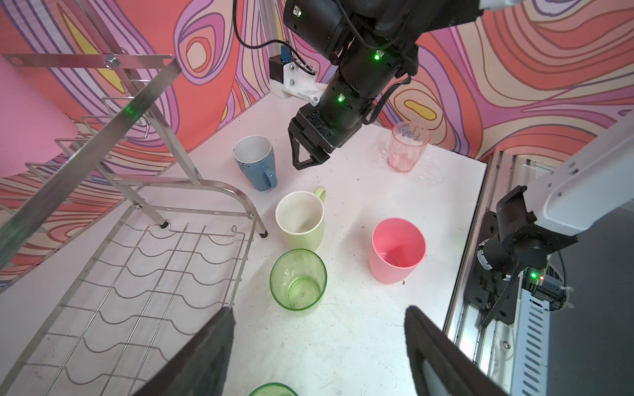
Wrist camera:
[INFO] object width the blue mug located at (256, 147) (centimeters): 7.2
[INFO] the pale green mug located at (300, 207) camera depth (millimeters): 421
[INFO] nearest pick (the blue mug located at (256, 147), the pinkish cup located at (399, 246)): pinkish cup
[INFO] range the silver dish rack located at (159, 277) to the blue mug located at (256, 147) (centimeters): 30.8
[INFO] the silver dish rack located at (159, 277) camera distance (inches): 16.7
